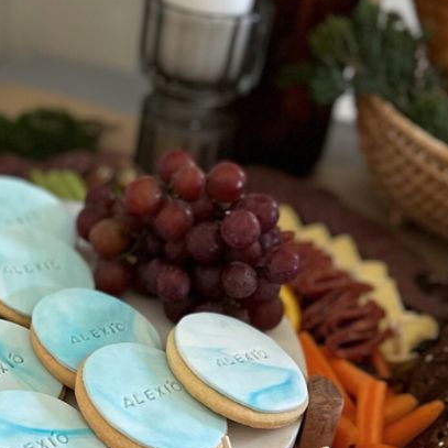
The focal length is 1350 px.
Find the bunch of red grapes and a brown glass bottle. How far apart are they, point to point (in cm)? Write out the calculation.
Bunch of red grapes: pixel (192, 241), depth ≈ 65.0 cm
Brown glass bottle: pixel (299, 4), depth ≈ 89.3 cm
Gap in the image plane ≈ 19.8 cm
Depth gap = 89.3 − 65.0 = 24.3 cm
Total distance = √(gap in the image plane² + depth gap²) = √(19.8² + 24.3²) = 31.3 cm
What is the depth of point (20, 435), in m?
0.57
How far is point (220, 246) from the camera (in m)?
0.65
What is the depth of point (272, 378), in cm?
62.1
